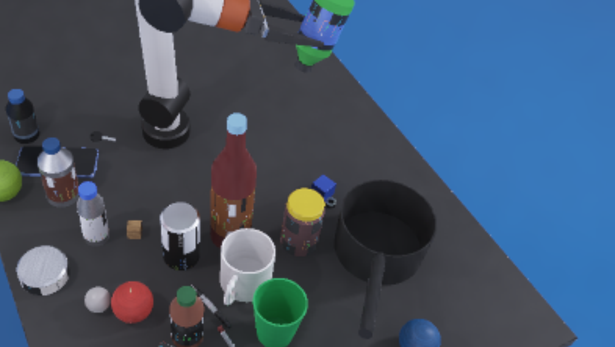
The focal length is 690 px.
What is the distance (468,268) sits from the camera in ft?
4.26

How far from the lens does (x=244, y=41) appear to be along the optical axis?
1.65 m

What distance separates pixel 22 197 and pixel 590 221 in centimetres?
186.9

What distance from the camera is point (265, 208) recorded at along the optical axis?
133.2cm

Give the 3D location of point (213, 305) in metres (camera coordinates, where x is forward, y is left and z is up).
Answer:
(1.171, 0.162, -0.226)

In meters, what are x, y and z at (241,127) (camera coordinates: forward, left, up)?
(1.051, 0.102, 0.070)

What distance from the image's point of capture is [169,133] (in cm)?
138.2

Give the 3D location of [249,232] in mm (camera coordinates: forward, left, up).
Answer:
(1187, 101, -101)

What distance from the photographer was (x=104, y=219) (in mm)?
1191

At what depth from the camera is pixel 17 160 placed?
1324 millimetres

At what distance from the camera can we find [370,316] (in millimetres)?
1069

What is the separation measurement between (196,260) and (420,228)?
1.375ft

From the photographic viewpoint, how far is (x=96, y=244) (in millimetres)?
1223

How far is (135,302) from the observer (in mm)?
1099
